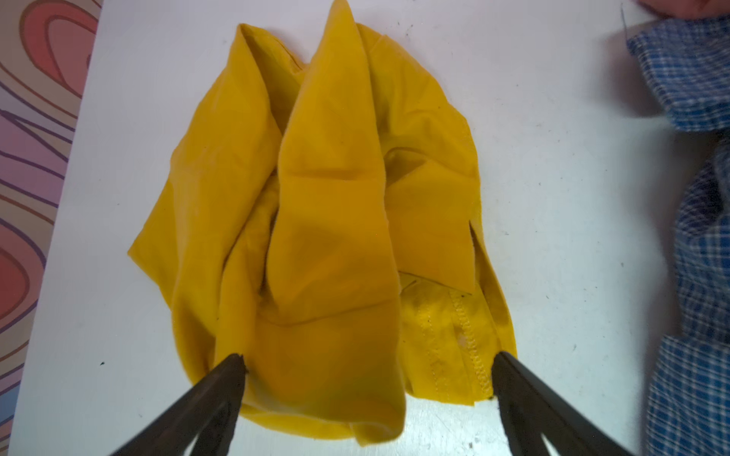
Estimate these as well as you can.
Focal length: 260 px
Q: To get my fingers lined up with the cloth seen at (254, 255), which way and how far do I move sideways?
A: 5.7 cm to the left
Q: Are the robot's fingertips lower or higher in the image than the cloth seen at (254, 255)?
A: lower
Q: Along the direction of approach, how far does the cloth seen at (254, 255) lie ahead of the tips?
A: 5.2 cm
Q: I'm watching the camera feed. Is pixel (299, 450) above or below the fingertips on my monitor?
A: below
